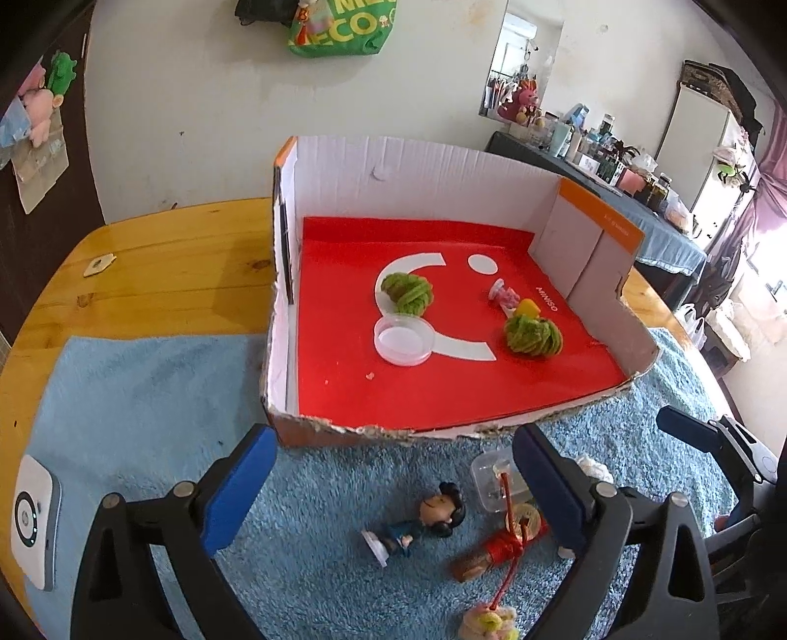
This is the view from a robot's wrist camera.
From the image, the width of the small plush charm at column 408, row 290 is estimated at 0.039 m.
Going straight from the blue towel at column 313, row 507 to the small figurine at column 441, row 514 covers 0.064 m.
Between the cardboard box at column 583, row 245 and the blue towel at column 313, row 507, the one that lies farther from the camera is the cardboard box.
